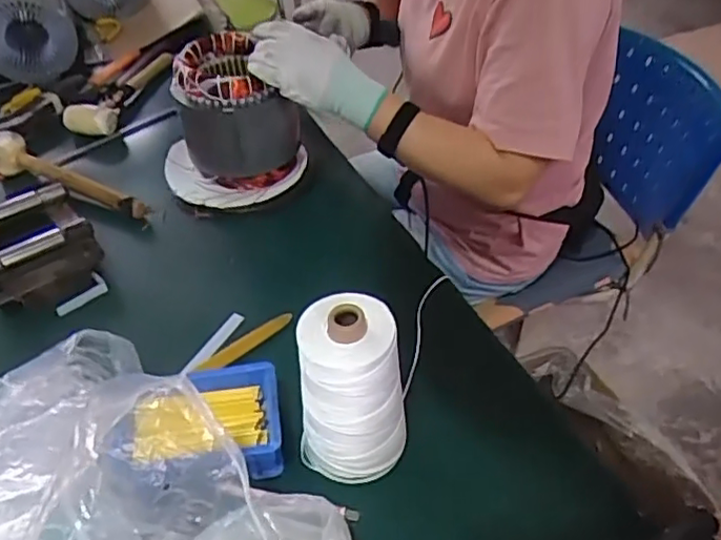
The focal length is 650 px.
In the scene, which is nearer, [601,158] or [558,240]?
[558,240]

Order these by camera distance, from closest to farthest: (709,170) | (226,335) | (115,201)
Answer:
1. (226,335)
2. (115,201)
3. (709,170)

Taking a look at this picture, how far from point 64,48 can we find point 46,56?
3.6 cm

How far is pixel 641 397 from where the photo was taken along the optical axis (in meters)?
1.58

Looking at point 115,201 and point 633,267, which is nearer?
point 115,201

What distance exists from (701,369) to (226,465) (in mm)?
1513

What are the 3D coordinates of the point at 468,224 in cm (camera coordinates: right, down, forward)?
(17.4, -7.4, 104.6)

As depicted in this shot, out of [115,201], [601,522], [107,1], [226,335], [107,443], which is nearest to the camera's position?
[107,443]

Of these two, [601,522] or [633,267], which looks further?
[633,267]

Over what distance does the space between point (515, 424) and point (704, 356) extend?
125.4 centimetres

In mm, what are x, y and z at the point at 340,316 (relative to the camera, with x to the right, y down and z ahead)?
(-16, 37, 506)

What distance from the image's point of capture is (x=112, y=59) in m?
1.26

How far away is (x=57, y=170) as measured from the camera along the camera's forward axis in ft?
2.96

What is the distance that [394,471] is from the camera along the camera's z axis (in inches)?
23.60

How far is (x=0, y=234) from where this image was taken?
2.743ft

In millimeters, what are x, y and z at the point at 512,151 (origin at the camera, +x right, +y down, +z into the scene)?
(186, -144, 791)

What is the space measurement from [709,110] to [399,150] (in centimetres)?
63.7

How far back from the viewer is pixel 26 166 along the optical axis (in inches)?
37.21

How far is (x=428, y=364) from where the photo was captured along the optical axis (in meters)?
0.69

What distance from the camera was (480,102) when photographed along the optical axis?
31.87 inches

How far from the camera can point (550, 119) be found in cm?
78.1

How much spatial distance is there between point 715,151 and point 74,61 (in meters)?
1.14

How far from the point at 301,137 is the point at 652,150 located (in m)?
0.72
